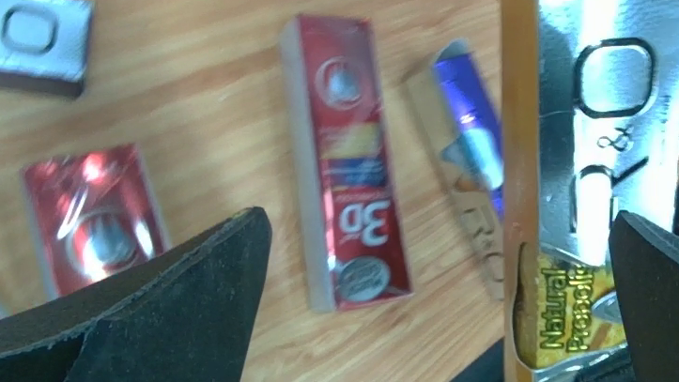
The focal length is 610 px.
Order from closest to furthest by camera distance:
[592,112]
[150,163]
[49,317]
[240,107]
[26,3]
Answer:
[49,317]
[592,112]
[26,3]
[150,163]
[240,107]

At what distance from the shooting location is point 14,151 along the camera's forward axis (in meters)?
0.367

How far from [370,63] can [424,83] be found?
0.051m

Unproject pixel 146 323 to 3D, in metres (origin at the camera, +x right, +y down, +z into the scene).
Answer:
(-0.027, 0.019, 0.094)

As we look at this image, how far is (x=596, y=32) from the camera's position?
162mm

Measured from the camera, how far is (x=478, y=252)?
1.529ft

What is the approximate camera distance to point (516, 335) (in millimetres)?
219

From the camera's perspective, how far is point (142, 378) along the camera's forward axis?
0.307 feet

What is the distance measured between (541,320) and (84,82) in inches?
12.10

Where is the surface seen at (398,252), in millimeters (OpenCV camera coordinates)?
(40, 40, 404)

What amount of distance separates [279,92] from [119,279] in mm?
339

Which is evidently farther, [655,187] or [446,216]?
[446,216]

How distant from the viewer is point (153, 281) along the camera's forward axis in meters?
0.103

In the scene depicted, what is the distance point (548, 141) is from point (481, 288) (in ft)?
1.023

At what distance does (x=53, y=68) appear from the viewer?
13.58 inches

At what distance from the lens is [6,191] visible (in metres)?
0.362

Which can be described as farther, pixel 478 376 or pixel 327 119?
pixel 478 376

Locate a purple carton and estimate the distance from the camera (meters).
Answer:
(468, 122), 0.435 meters
